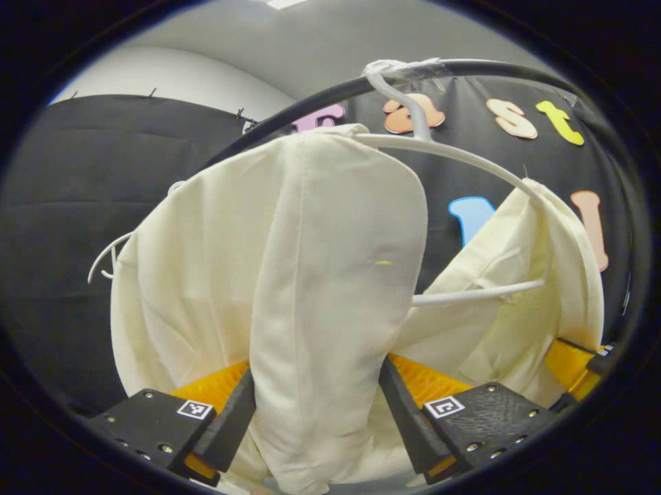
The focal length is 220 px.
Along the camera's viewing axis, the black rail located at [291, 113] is 7 in out.
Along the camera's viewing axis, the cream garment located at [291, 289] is 4 in out.
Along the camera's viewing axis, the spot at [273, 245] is 4 in out.
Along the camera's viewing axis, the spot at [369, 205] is 4 in out.
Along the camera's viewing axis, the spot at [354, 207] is 4 in out.
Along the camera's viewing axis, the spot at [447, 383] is 3 in out.
